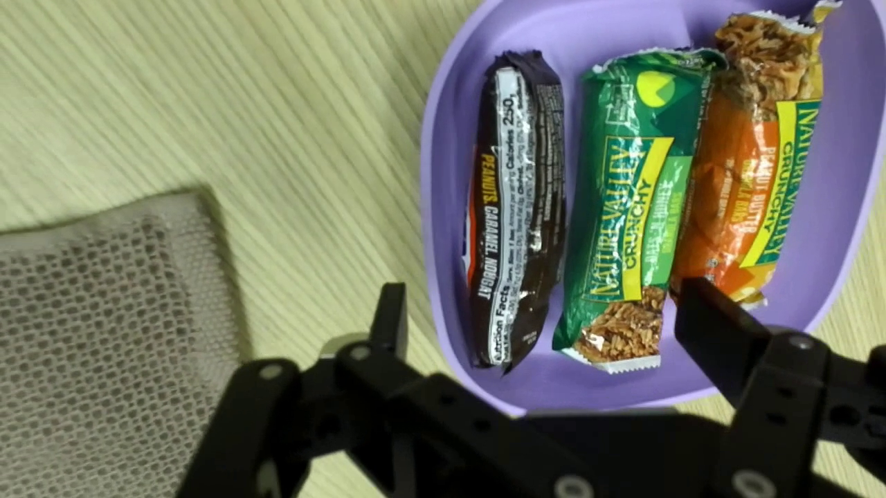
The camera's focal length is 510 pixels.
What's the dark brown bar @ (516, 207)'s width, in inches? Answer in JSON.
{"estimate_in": 1.4}
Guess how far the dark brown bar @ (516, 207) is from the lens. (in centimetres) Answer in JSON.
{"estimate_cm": 18.4}
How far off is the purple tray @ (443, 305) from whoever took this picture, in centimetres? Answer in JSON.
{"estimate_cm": 19.7}
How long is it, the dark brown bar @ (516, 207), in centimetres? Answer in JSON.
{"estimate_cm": 12.6}
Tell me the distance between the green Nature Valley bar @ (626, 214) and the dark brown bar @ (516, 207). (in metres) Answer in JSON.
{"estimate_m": 0.043}
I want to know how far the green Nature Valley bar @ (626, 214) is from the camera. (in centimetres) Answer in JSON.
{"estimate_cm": 19.1}
